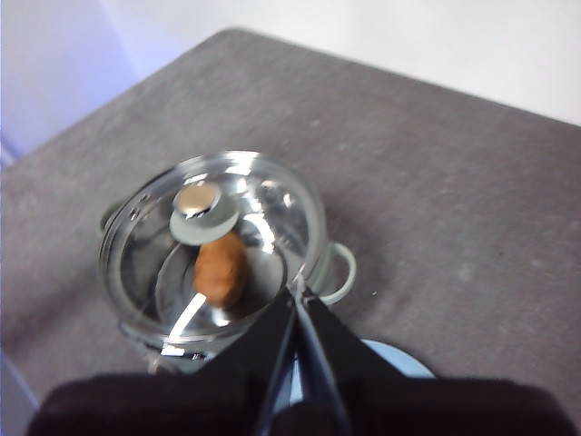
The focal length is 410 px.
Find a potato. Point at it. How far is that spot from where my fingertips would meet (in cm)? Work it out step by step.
Where the fingertips would meet: at (297, 295), depth ≈ 13.4 cm
Potato: at (221, 263), depth ≈ 44.4 cm
Ahead = object depth − fingertip depth = 44.4 − 13.4 = 31.0 cm
Right of the fingertips ≈ -8.3 cm
Down from the fingertips ≈ 2.5 cm
Distance = √(ahead² + right² + down²) = √(31.0² + (-8.3)² + 2.5²) = 32.2 cm
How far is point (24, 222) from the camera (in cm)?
67.0
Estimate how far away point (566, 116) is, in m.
0.650
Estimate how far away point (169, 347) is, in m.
0.366
